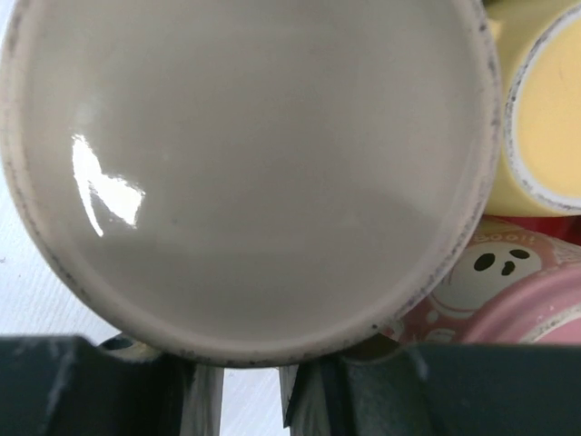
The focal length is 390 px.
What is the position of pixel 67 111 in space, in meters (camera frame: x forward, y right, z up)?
(0.068, -0.041, 0.020)

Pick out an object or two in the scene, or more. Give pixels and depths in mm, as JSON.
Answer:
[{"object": "yellow mug", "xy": [568, 118], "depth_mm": 108}, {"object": "pink mug", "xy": [568, 304], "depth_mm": 105}]

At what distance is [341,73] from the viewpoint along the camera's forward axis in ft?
0.236

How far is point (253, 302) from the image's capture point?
0.074 meters

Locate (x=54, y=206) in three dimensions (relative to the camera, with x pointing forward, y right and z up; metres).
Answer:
(0.068, -0.043, 0.002)

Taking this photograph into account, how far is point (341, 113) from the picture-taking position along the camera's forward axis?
0.073 metres

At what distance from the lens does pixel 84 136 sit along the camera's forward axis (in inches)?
2.72

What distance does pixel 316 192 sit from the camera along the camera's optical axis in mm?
74

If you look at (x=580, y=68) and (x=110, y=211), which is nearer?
(x=110, y=211)

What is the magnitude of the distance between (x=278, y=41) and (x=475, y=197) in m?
0.046

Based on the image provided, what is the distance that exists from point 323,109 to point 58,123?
0.049 m

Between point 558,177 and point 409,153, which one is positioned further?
point 558,177

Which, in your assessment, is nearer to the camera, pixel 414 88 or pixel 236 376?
pixel 414 88

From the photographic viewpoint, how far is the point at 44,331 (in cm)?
19.7

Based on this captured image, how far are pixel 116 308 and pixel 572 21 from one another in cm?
12.5

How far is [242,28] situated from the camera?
7.0 cm

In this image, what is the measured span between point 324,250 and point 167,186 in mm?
32

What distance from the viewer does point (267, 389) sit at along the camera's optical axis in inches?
9.18
